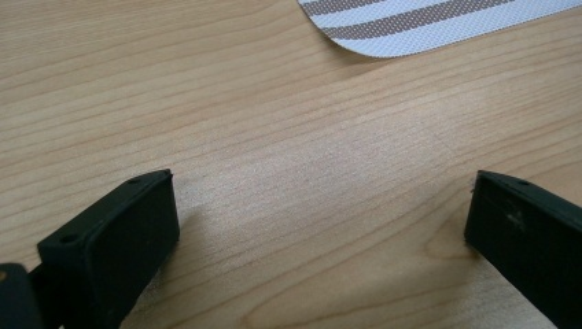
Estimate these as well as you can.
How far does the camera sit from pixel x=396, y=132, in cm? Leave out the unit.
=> 11.3
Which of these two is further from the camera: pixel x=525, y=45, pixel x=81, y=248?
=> pixel x=525, y=45
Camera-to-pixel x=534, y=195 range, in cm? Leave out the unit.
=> 6.7
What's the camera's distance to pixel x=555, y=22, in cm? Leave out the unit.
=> 14.3
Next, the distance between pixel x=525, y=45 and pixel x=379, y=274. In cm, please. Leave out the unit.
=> 12.8
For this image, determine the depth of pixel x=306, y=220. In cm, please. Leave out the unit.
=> 9.7
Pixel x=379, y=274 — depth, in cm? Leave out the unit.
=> 9.0
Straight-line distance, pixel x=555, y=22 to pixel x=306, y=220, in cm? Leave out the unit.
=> 15.6
